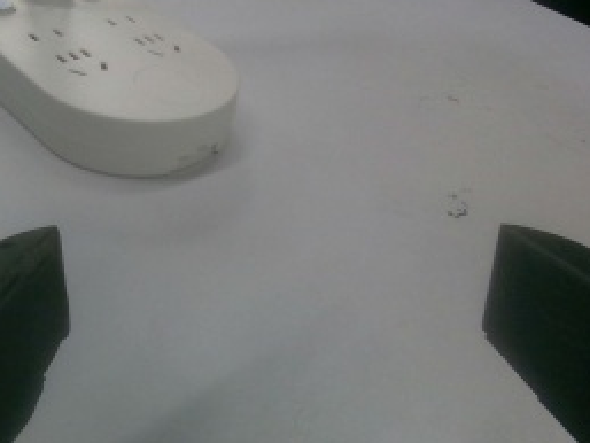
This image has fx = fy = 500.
Distance (the sockets near (74, 56), pixel (446, 251)):
0.191 m
estimated 3D distance, pixel (90, 180) to pixel (522, 265):
0.173 m
the sockets near (74, 56) z distance from camera:
0.219 m
pixel (446, 251) distance from viewpoint:
0.231 m
camera range to pixel (584, 212):
0.285 m
